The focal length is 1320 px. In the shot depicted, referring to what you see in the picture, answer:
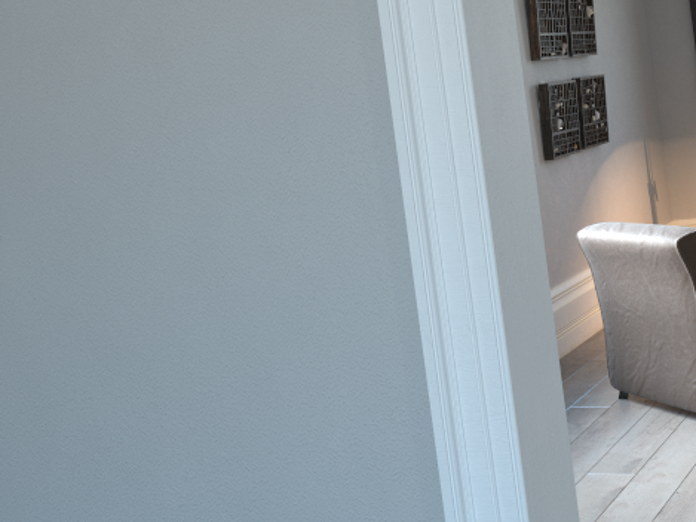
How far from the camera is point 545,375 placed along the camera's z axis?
223 centimetres

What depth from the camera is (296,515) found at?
7.69 ft

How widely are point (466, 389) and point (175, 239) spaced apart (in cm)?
60

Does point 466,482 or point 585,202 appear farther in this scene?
point 585,202

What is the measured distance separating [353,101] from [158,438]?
2.44 feet

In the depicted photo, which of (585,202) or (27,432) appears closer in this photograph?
(27,432)

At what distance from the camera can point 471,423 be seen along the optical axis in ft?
6.98

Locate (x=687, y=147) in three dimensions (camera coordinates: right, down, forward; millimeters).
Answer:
(2387, -793, 9097)

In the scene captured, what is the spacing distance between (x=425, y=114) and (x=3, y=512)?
4.00ft

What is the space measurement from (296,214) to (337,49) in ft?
0.95

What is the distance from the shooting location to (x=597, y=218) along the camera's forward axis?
776 cm

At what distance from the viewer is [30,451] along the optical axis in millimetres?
2609

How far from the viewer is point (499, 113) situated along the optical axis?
2124 mm

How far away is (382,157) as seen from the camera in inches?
84.5

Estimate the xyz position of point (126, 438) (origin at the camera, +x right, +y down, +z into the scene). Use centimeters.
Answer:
(-40, 32, 249)

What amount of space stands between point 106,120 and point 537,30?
15.9 ft

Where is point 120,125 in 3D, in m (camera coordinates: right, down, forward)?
(-0.41, -0.25, 2.38)

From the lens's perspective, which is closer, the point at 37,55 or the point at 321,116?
the point at 321,116

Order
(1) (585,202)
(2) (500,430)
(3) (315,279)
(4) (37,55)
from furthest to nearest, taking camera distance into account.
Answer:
(1) (585,202), (4) (37,55), (3) (315,279), (2) (500,430)

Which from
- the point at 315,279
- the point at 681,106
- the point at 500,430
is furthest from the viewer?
the point at 681,106

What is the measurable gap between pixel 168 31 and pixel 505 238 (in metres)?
0.70

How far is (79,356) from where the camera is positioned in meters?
2.52

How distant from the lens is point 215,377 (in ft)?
7.79
